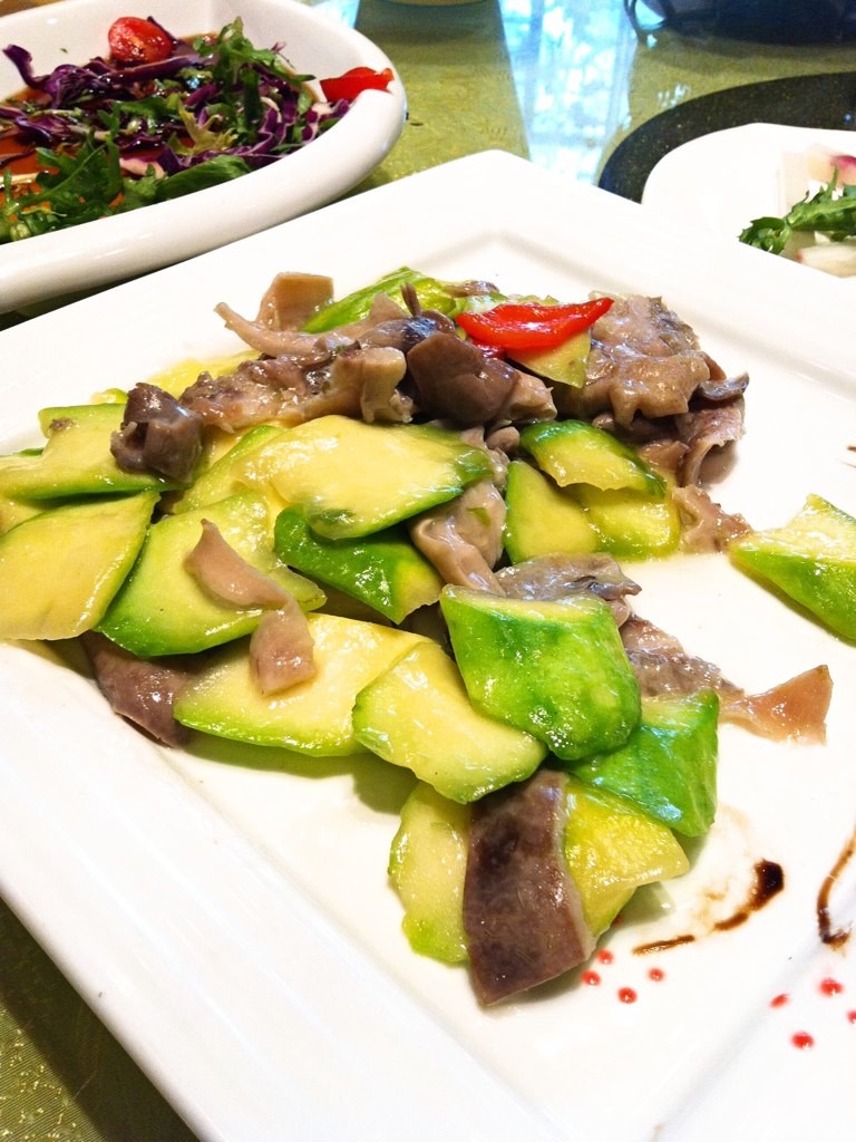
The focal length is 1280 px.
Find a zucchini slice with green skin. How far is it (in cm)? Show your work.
Pixel: (366, 473)
Edge pixels: (246, 475), (488, 468)
Apparent span = √((488 − 246)² + (475 − 468)²) = 242 px
Physical span ≈ 5.3 cm
Distance from the camera = focal length × physical span ÷ apparent span = 1280 × 5.3 ÷ 242 = 28.0 cm
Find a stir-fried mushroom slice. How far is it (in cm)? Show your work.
Pixel: (521, 891)
Edge pixels: (518, 992), (529, 778)
Apparent span = √((529 − 518)² + (992 − 778)²) = 214 px
Physical span ≈ 3.8 cm
Distance from the camera = focal length × physical span ÷ apparent span = 1280 × 3.8 ÷ 214 = 22.7 cm
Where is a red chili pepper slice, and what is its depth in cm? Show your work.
Pixel: (532, 323)
Edge pixels: (464, 330), (606, 311)
Apparent span = √((606 − 464)² + (330 − 311)²) = 143 px
Physical span ≈ 3.6 cm
Distance from the camera = focal length × physical span ÷ apparent span = 1280 × 3.6 ÷ 143 = 32.2 cm
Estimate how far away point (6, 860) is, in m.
0.229
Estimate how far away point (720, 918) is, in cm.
24.1
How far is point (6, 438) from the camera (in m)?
0.320
